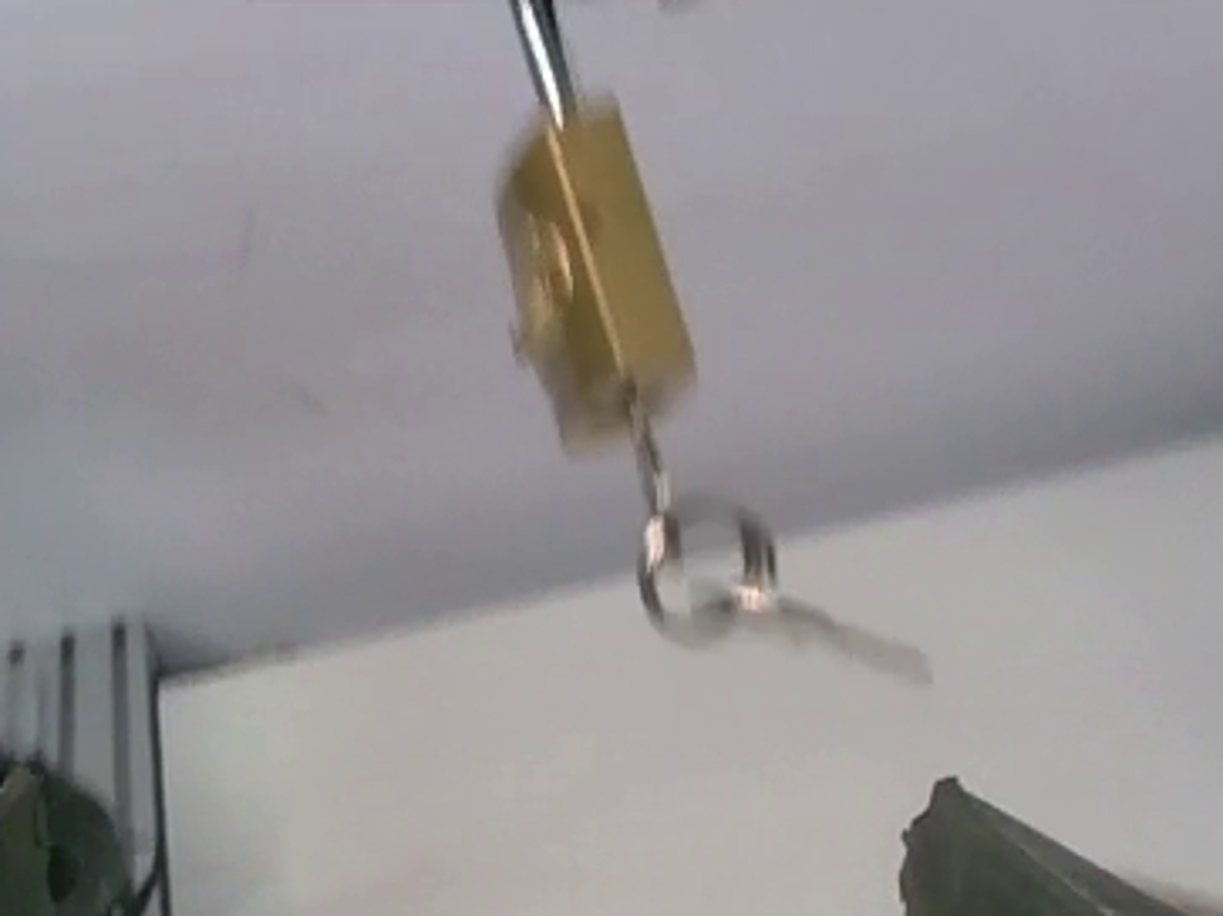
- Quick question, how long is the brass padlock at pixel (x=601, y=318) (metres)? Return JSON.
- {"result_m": 0.029}
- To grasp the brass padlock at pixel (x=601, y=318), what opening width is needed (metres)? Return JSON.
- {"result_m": 0.014}
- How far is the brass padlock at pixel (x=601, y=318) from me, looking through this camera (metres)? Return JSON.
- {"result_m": 0.131}
